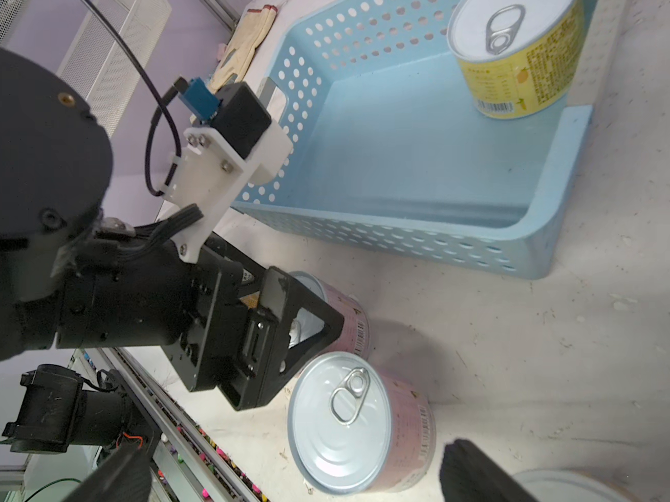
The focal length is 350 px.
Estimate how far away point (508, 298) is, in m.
0.224
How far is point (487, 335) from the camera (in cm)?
22.5
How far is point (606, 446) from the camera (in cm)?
17.3
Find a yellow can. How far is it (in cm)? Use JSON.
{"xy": [517, 21], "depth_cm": 21.6}
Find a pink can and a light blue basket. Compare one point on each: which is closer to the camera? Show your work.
Pink can: pixel (360, 419), depth ≈ 20.0 cm
Light blue basket: pixel (407, 176), depth ≈ 30.8 cm
Compare the depths: 20.0 < 30.8
Answer: pink can
